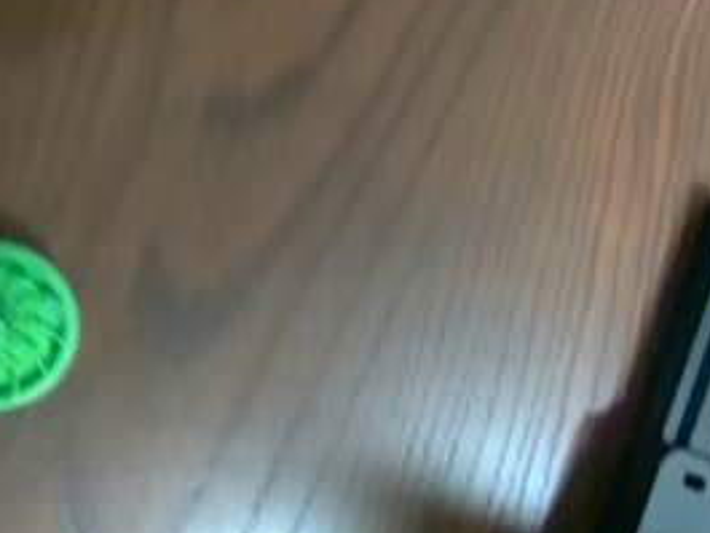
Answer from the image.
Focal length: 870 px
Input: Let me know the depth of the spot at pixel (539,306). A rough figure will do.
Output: about 35 cm
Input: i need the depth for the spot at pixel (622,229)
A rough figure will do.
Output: about 36 cm
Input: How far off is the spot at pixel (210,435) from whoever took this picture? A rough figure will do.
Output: about 30 cm
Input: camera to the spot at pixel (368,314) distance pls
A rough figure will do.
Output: about 32 cm
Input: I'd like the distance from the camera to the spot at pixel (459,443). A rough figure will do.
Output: about 33 cm
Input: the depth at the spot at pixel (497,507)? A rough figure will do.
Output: about 34 cm
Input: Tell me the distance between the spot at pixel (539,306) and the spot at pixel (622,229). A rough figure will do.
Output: about 5 cm
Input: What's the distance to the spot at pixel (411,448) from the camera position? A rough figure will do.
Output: about 33 cm
